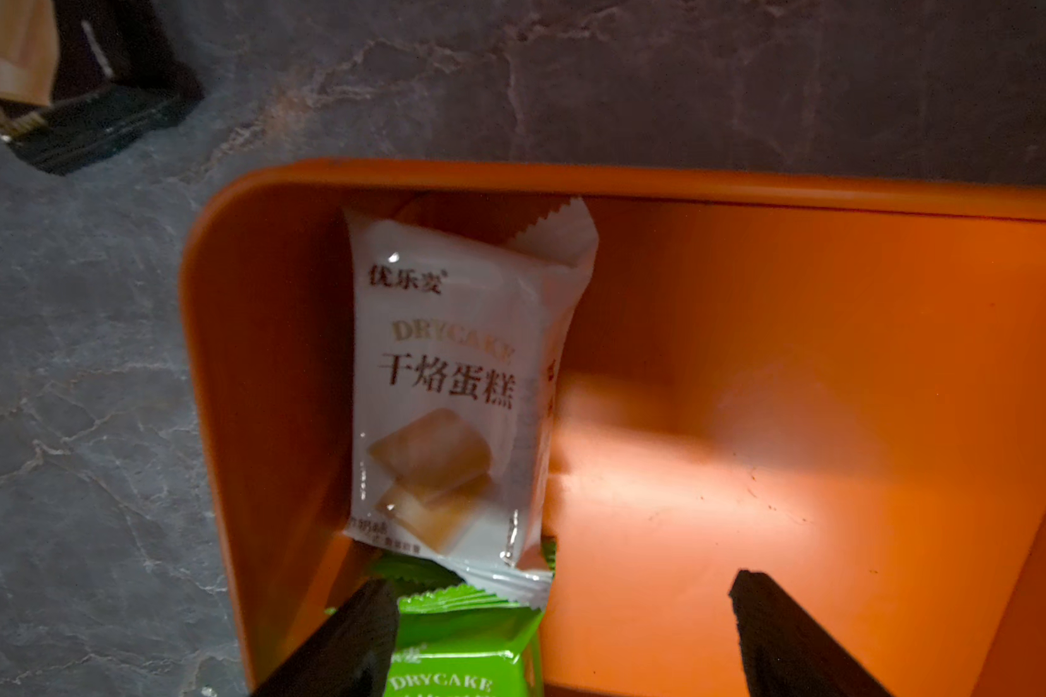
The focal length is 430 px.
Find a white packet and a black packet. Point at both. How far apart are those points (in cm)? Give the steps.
White packet: at (463, 307), depth: about 8.7 cm
Black packet: at (80, 81), depth: about 10.2 cm
Gap across the image: about 10.9 cm
Depth gap = 10.2 - 8.7 = 1.5 cm
Total distance = sqrt(gap across the image^2 + depth gap^2) = sqrt(10.9^2 + 1.5^2) = 11.0 cm
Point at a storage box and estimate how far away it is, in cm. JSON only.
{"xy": [868, 383], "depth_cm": 11.0}
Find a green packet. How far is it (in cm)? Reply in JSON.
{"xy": [463, 680], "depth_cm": 11.1}
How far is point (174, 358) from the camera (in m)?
0.14
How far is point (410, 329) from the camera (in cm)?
8.9
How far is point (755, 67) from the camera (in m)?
0.10
